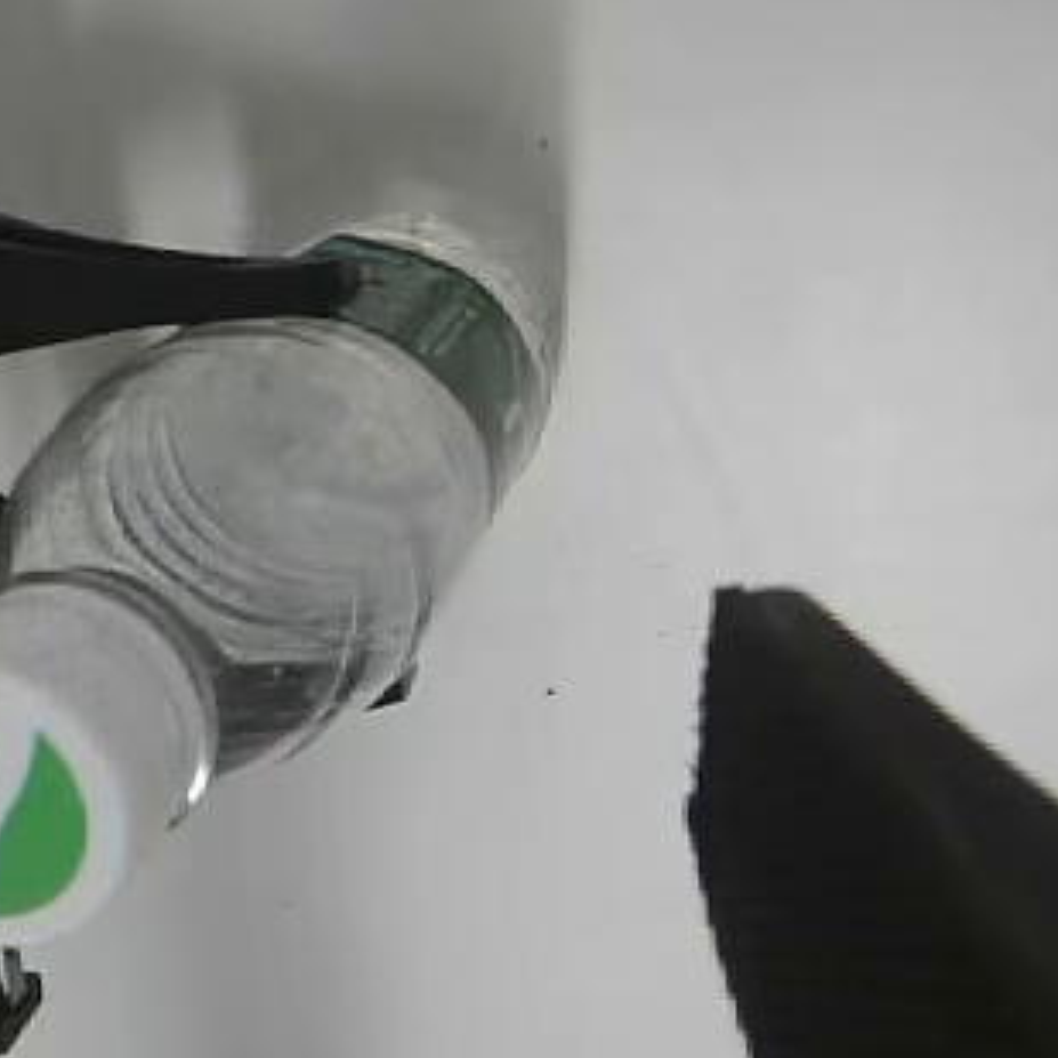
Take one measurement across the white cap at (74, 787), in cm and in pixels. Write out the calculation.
Real span ≈ 3.5 cm
Opposite edges: (71, 576), (77, 925)
Span in the image = √((77 - 71)² + (925 - 576)²) = 349 px
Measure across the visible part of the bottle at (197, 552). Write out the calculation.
Real span ≈ 5.5 cm
Opposite edges: (83, 400), (325, 724)
Span in the image = √((325 - 83)² + (724 - 400)²) = 404 px
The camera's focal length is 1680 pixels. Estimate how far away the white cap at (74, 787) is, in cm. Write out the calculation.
Depth = focal length · real span / span in the image = 1680 · 3.5 / 349 = 16.8 cm
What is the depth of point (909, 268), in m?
0.300
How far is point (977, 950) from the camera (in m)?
0.076
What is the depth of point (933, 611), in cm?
31.5
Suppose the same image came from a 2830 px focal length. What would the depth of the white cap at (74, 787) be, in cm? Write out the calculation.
Depth = focal length · real span / span in the image = 2830 · 3.5 / 349 = 28.4 cm
